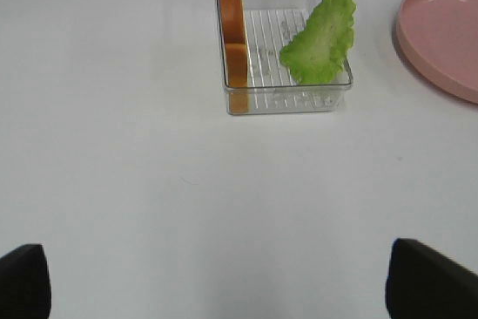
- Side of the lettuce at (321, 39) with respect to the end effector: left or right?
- right
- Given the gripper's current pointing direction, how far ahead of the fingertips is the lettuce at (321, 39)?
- around 403 millimeters
